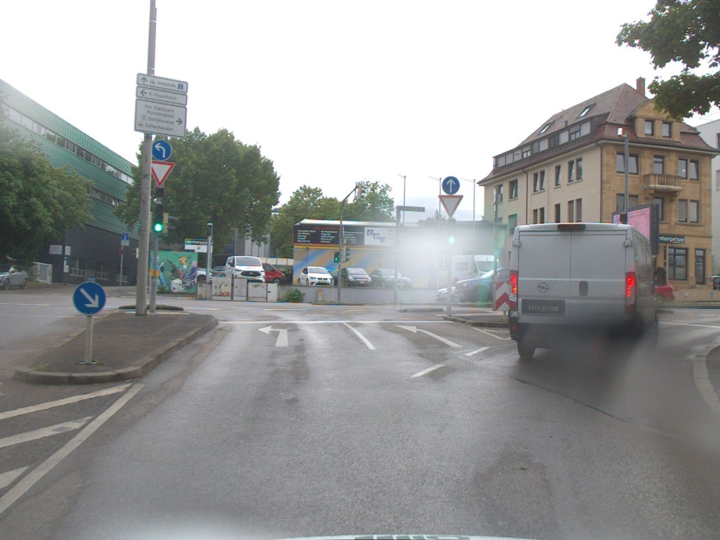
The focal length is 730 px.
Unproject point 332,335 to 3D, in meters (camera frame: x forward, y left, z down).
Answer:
(15.14, 0.56, 1.31)

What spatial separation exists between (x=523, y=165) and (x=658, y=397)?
59.1 meters

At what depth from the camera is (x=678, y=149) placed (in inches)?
2229

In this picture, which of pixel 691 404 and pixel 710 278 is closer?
pixel 691 404

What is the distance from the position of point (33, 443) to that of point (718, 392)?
718 cm

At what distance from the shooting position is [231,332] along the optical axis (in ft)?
51.1

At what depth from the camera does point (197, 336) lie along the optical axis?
14.2 metres

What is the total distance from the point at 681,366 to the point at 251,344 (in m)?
7.28

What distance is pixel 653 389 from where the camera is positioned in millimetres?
9200

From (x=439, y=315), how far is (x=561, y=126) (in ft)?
157

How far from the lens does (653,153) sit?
184 ft

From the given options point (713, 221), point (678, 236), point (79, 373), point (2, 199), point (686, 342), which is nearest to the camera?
point (79, 373)

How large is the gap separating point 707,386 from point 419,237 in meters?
55.7

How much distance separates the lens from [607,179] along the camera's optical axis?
5476cm

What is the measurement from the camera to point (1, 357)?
35.7 feet

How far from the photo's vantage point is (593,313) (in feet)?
36.4

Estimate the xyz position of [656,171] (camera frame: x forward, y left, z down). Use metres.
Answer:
(63.52, -26.11, -8.27)

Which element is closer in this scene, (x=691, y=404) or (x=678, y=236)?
(x=691, y=404)

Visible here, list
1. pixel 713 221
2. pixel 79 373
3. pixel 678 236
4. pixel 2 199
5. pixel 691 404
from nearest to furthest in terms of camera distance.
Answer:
pixel 691 404
pixel 79 373
pixel 2 199
pixel 678 236
pixel 713 221

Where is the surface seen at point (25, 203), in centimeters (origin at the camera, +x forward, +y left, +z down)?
(5033, 2294, -435)

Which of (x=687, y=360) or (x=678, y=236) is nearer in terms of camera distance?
(x=687, y=360)

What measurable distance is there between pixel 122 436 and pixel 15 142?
163ft

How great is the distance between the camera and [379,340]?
14.1 metres
